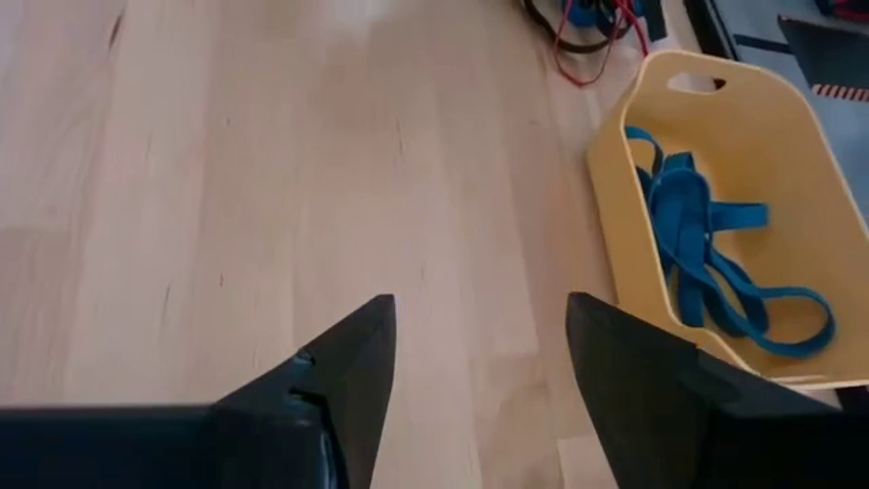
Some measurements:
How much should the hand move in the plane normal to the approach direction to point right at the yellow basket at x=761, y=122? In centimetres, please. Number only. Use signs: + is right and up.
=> [22.6, 2.5]
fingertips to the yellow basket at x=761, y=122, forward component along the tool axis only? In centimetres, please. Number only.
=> 23.1
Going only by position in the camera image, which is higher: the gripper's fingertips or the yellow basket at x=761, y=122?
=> the yellow basket at x=761, y=122
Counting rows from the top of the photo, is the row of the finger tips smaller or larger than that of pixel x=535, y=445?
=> smaller
